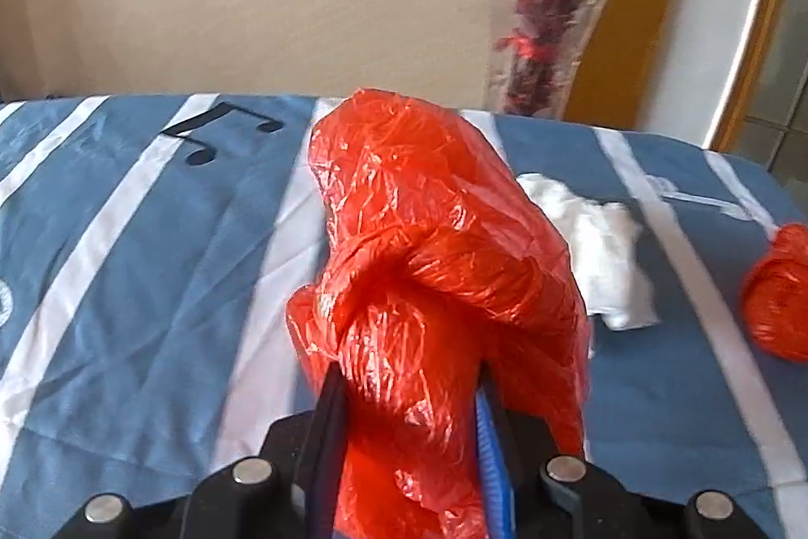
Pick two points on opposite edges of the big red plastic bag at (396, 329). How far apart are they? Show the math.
Real size ≈ 8.5 cm
Edge pixels: (288, 323), (588, 341)
Apparent size = sqrt((588 - 288)^2 + (341 - 323)^2) = 301 px
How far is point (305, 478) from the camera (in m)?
0.076
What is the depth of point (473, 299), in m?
0.118
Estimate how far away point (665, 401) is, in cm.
22.3
